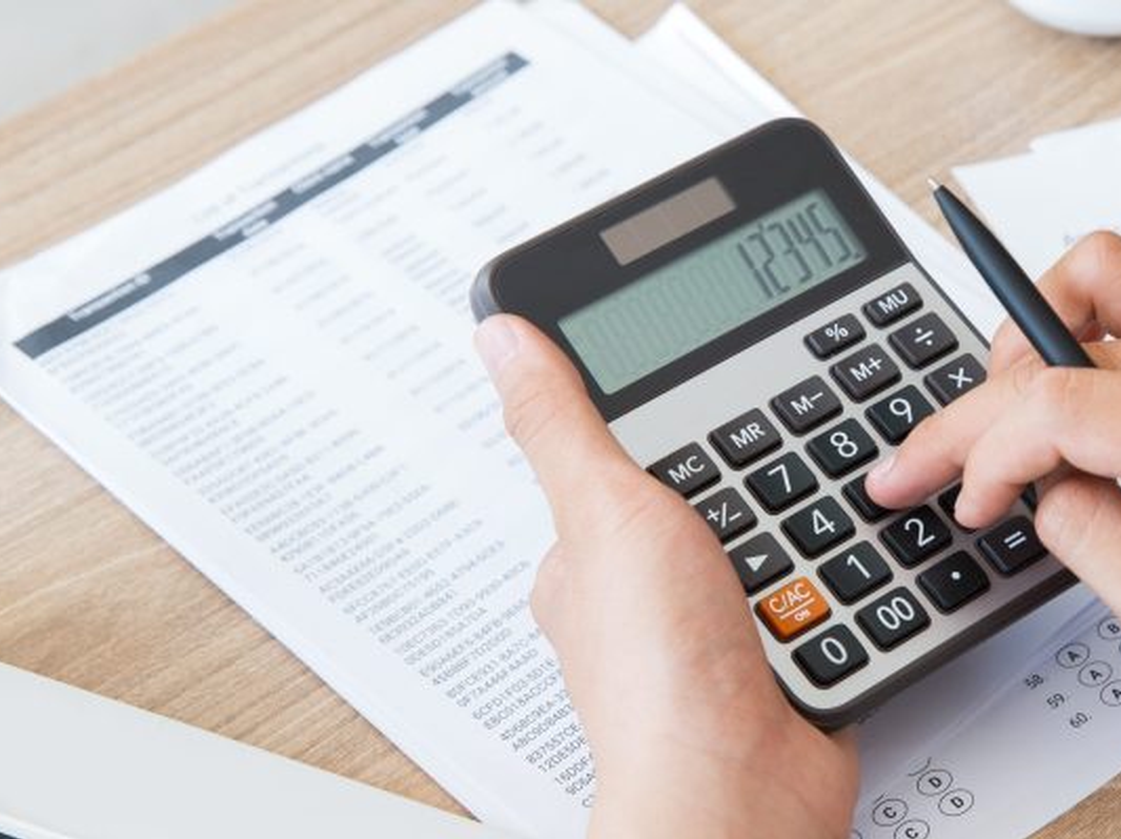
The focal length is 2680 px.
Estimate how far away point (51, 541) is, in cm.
68.5
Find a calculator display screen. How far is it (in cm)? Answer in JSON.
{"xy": [711, 291], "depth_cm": 68.4}
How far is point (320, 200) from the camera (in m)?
0.75
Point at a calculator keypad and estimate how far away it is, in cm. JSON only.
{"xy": [827, 503], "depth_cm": 65.7}
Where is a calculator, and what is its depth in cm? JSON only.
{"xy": [787, 402], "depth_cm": 67.1}
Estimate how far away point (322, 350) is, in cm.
72.0
